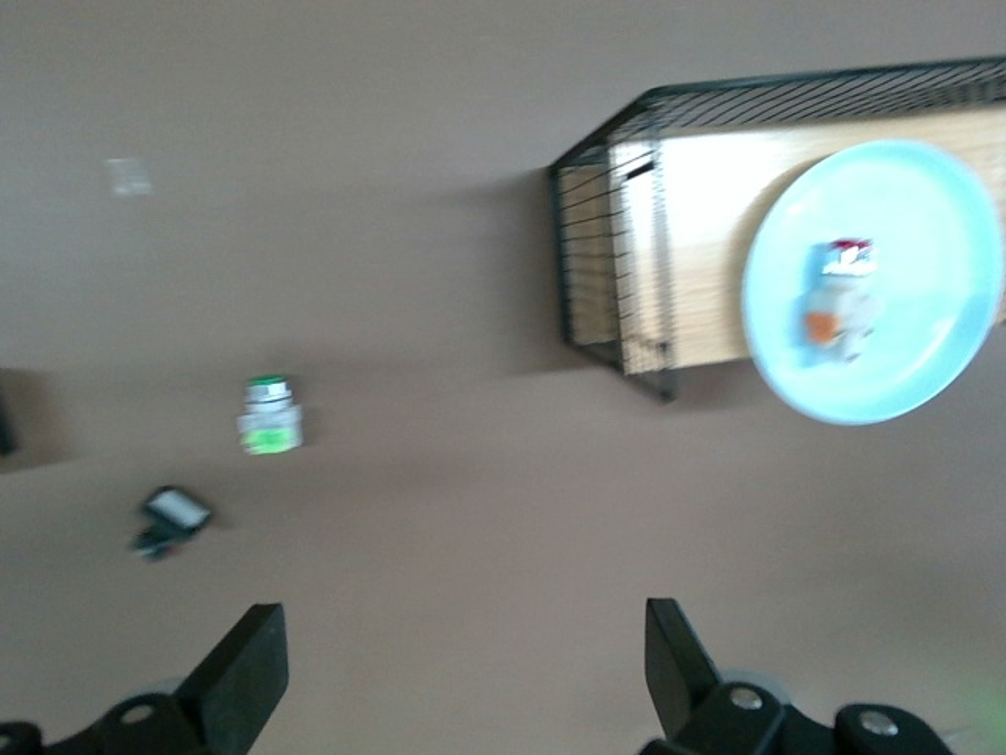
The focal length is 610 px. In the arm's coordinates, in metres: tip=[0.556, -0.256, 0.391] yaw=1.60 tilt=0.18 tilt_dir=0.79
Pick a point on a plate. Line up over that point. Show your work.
Plate: pixel (906, 195)
Spot straight below the gripper: (441, 359)
Gap right in the image ≈ 0.313 m
Gap up in the image ≈ 0.128 m
Image right, in the arm's axes = (cos(yaw), sin(yaw)) = (cos(1.60), sin(1.60)) = (-0.029, 1.000)
Image up, in the arm's axes = (-sin(yaw), cos(yaw)) = (-1.000, -0.029)
Move = gap right × image right + gap up × image up = 0.313 × (-0.029, 1.000) + 0.128 × (-1.000, -0.029) = (-0.137, 0.309) m
Target = tip + move = (0.556, -0.256) + (-0.137, 0.309) = (0.419, 0.053) m
Distance to move = √((-0.137)² + 0.309²) = 0.338 m
Already lined up (within 0.02 m)? 0.338 ≥ 0.02, so no
